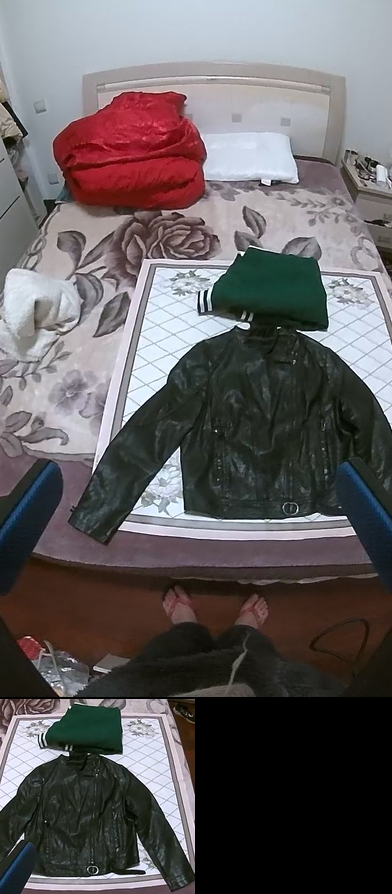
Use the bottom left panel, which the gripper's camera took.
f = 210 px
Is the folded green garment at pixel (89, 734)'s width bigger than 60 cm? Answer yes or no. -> No
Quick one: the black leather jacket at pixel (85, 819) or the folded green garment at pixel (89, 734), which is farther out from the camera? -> Of the folded green garment at pixel (89, 734) and the black leather jacket at pixel (85, 819), the camera is farther from the folded green garment.
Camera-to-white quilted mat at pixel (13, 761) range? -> The distance from the camera to the white quilted mat at pixel (13, 761) is 89.7 cm.
